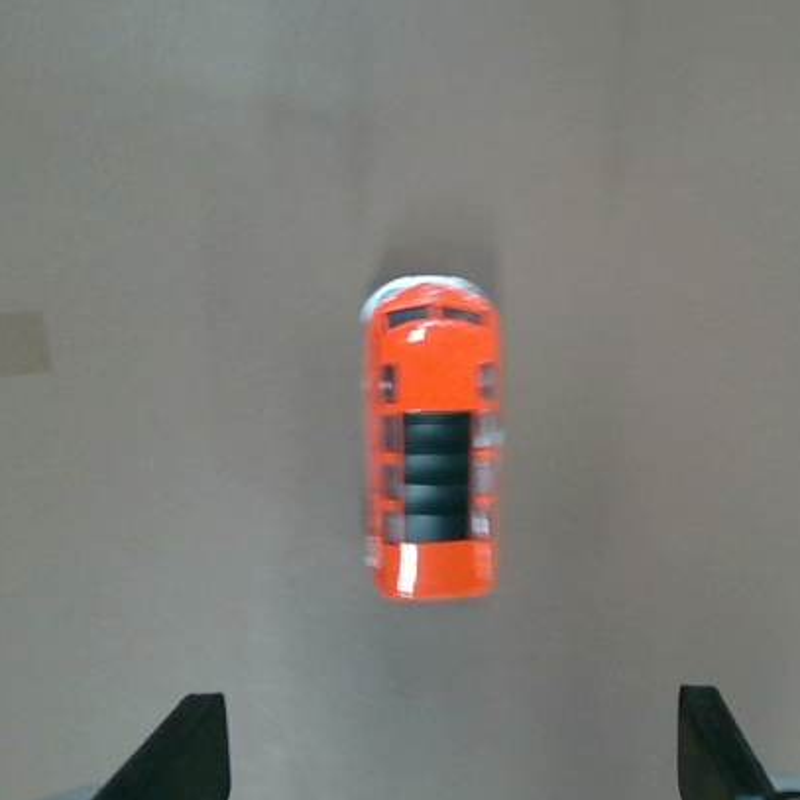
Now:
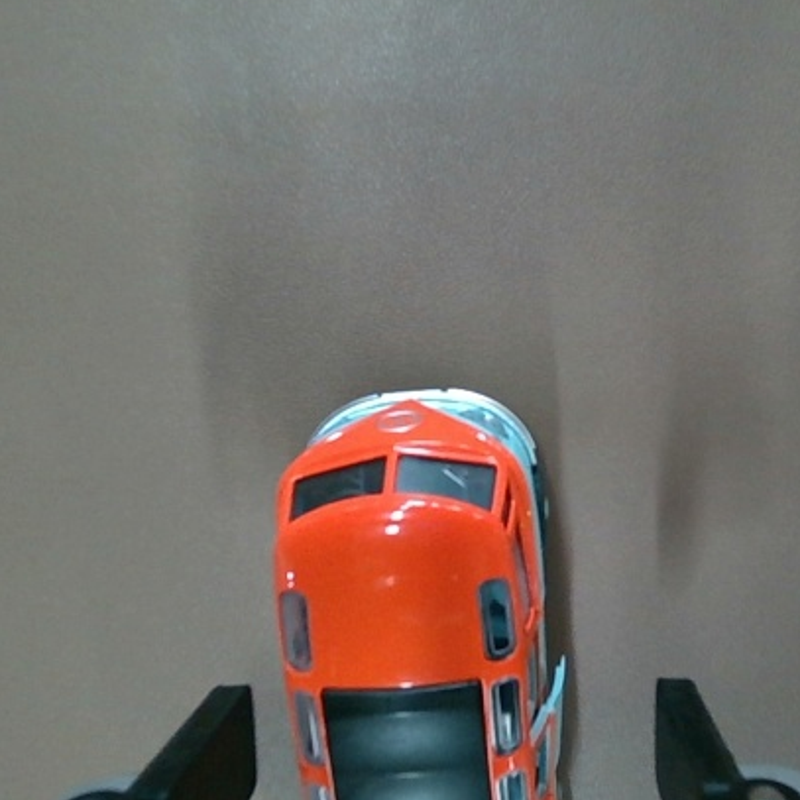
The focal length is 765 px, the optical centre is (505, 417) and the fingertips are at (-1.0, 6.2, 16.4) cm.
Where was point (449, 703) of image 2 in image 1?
[459, 421]
